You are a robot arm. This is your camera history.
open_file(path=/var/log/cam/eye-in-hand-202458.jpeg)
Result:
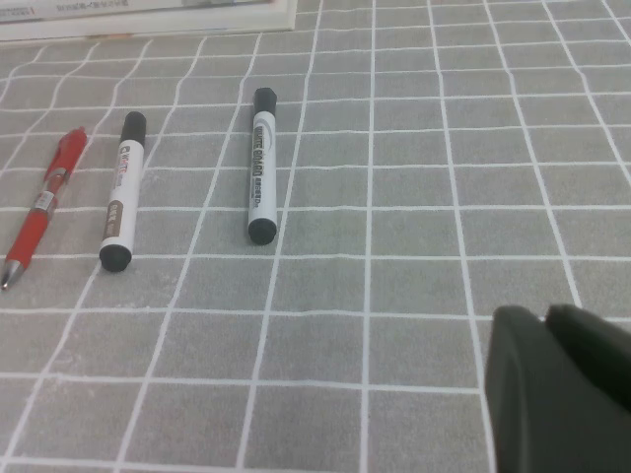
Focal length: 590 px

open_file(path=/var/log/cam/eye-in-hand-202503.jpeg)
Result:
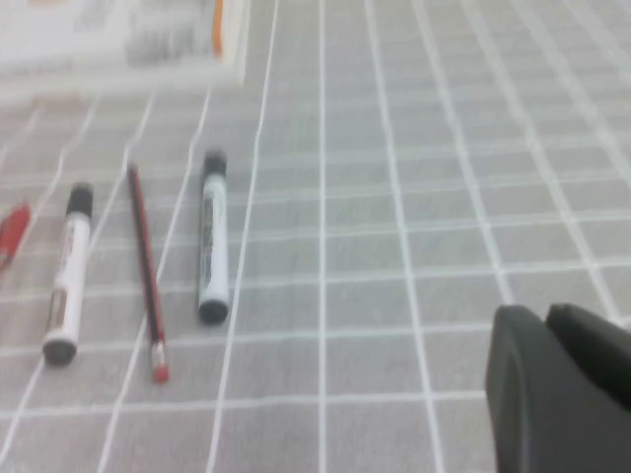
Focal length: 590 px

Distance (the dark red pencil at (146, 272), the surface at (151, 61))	23 cm.
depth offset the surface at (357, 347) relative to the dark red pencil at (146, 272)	-5 cm.
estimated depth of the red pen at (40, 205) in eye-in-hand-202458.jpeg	35 cm.
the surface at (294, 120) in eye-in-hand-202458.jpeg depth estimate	41 cm.
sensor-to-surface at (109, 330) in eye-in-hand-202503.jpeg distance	32 cm.
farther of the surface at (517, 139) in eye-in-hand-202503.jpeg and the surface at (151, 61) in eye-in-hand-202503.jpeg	The surface at (151, 61) in eye-in-hand-202503.jpeg.
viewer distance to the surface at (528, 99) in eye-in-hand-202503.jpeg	45 cm.
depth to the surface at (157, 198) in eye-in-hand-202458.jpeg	36 cm.
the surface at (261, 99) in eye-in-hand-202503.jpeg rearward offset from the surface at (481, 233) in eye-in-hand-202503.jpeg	14 cm.
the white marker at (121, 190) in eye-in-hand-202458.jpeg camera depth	34 cm.
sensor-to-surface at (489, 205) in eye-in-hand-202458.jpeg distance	33 cm.
